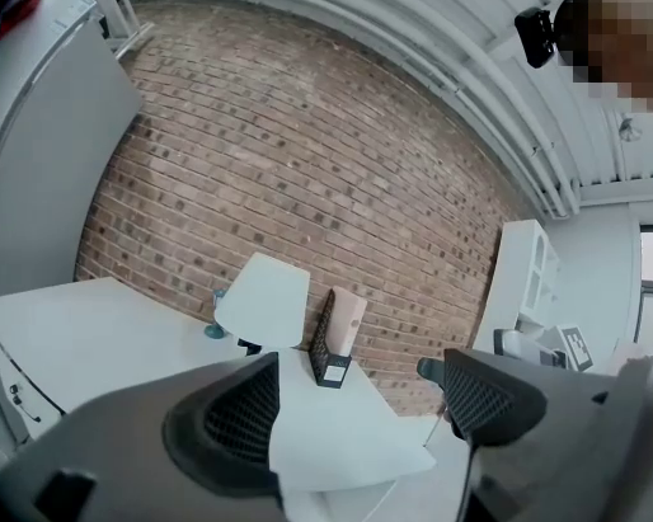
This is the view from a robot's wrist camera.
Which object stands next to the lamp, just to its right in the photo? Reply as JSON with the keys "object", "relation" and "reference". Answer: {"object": "black mesh file holder", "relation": "next to", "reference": "lamp"}
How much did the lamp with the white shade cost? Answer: Can't tell from the photo
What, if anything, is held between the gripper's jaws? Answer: Nothing
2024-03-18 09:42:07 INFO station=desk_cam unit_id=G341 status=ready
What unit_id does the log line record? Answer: G341
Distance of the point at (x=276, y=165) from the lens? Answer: roughly 75.6 cm
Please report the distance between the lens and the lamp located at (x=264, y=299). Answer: roughly 39.3 cm
